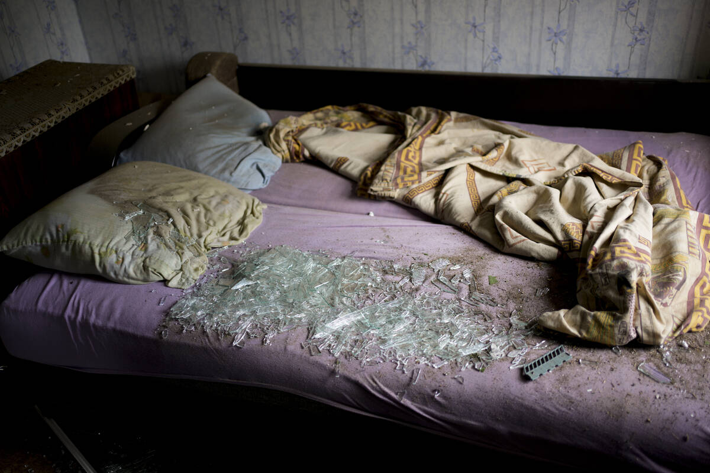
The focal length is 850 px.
<question>Between the metal debris piece at pixel <546, 362> and the white pillow at pixel <210, 136>, what's closest to the camera?</question>
<answer>The metal debris piece</answer>
<question>What's the end-to-end length of the metal debris piece at pixel <546, 362>? I need it in cm. A rough figure will do. Say it as you would aloud.</question>
<answer>Ten centimetres</answer>
<question>Measure the straight-line distance from the metal debris piece at pixel <546, 362> to the white pillow at pixel <210, 136>. I need it in cm. A rough figure will do. Say it as you would aloud.</question>
<answer>One hundred thirty-one centimetres</answer>
